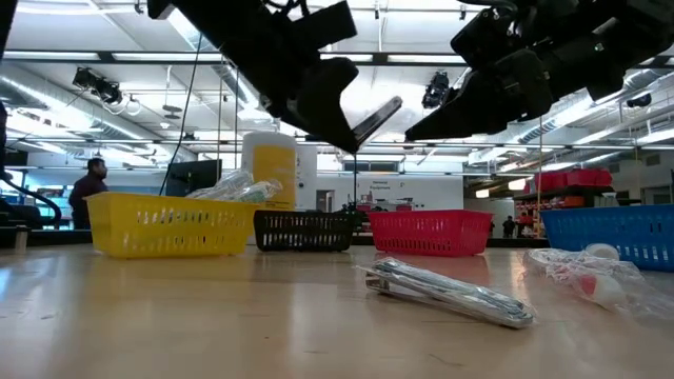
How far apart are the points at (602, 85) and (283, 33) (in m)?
0.328
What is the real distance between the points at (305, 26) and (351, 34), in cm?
4.2
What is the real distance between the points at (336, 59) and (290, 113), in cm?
5.0
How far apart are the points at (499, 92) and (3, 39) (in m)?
0.535
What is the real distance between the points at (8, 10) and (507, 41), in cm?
53.6
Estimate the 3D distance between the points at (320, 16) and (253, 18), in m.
0.058
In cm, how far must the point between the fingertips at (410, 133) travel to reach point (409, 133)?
1.4
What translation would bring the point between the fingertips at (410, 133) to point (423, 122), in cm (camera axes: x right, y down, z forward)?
0.9, -0.7, -2.1
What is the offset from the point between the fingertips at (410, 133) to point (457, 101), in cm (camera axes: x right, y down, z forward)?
3.9, -2.5, -3.3
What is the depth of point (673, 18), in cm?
34.2
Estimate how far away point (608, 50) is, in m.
0.335
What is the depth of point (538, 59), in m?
0.269
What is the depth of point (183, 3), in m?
0.269
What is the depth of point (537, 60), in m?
0.269
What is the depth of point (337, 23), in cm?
30.3
